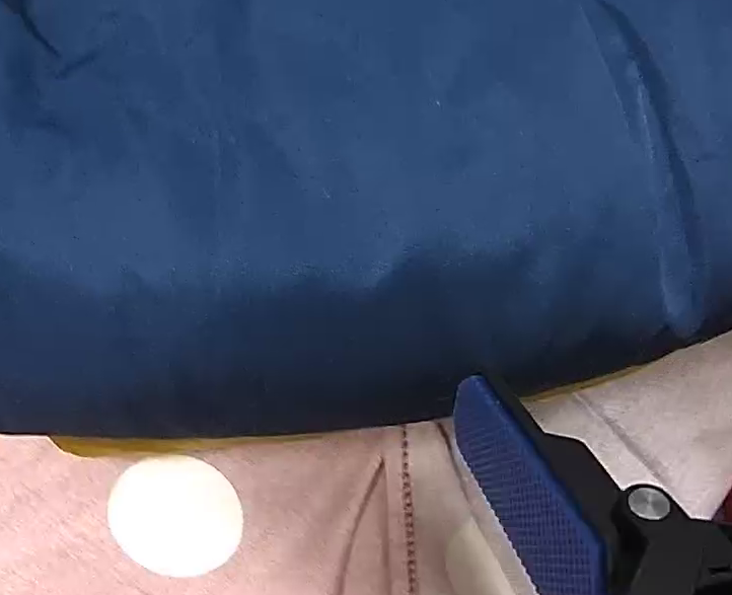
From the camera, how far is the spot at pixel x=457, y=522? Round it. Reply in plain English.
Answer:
Looks like 0.31 m.
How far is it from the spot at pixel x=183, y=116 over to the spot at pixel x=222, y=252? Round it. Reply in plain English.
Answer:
I get 0.06 m.
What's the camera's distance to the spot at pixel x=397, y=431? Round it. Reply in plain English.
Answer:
The depth is 0.32 m.
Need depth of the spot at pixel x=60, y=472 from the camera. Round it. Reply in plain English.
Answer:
Looks like 0.30 m.
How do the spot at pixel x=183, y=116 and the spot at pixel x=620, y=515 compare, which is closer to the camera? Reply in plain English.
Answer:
The spot at pixel x=620, y=515 is the nearer one.
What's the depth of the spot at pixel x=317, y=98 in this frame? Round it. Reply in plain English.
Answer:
About 0.22 m from the camera.
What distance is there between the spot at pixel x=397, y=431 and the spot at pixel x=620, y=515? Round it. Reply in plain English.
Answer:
It's about 0.24 m.
